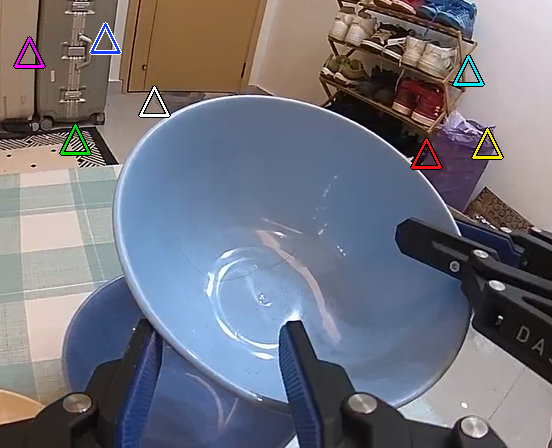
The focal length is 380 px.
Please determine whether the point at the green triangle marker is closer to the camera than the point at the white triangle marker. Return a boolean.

true

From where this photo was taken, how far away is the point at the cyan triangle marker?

Around 1.95 metres.

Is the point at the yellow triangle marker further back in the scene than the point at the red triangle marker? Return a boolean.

false

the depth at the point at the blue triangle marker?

About 1.85 metres from the camera.

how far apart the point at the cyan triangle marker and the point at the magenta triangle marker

That's roughly 2.53 metres.

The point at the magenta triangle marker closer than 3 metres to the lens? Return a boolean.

true

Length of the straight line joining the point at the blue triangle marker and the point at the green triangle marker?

I'd say 0.63 metres.

